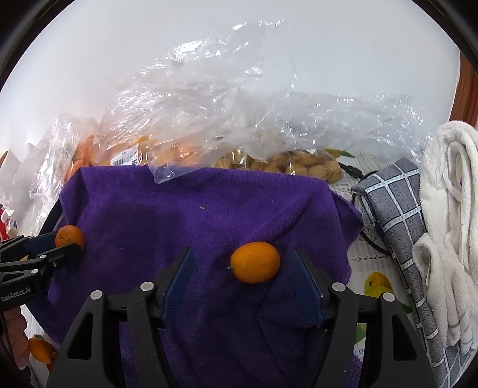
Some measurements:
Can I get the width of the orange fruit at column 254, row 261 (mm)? Approx. 36mm.
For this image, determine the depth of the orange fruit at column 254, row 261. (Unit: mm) Approx. 121mm.
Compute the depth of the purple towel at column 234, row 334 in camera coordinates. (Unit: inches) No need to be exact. Approx. 4in.
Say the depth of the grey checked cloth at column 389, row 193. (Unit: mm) Approx. 148mm.
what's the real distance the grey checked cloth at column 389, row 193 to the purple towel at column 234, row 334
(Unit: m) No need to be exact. Approx. 0.19m.
